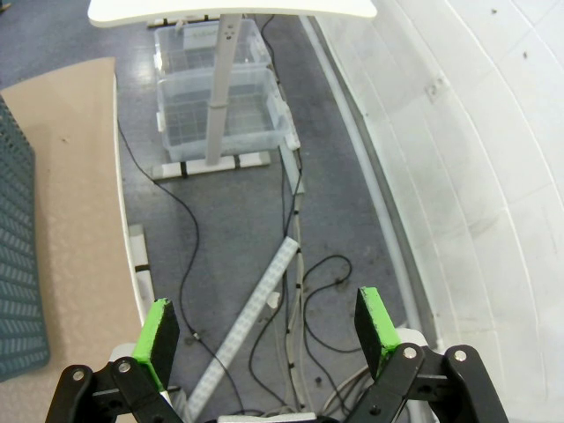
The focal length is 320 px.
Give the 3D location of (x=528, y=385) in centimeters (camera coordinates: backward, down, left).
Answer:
(-77.7, 58.4, -87.0)

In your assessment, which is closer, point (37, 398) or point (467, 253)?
point (37, 398)

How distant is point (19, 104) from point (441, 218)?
1.318 metres

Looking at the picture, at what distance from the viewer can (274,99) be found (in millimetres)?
1376

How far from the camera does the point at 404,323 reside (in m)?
1.305

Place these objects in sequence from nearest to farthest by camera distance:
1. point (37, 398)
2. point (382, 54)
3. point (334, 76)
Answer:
point (37, 398) → point (382, 54) → point (334, 76)

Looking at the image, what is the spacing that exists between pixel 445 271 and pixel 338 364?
0.570m

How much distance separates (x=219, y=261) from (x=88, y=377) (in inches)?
45.54

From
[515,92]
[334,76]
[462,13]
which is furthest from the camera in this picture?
[334,76]

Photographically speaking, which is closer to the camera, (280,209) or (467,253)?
(467,253)

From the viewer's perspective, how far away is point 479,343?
102.0cm

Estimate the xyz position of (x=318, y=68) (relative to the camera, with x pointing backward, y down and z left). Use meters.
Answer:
(-1.655, -0.853, -0.203)

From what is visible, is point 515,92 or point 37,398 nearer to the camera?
point 37,398

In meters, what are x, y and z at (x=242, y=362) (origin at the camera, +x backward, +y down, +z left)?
(-1.112, 0.530, 0.147)

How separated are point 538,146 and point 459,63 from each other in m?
0.400

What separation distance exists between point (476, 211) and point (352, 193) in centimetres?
59.2

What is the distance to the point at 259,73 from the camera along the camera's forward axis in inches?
55.58

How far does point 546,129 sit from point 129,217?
146.5 cm

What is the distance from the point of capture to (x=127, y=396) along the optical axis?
74 millimetres

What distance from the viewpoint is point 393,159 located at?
1.382 meters

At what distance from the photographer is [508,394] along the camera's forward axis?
2.831 ft

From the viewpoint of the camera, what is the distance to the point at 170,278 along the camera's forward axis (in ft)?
3.769

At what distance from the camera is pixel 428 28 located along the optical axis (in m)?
0.953
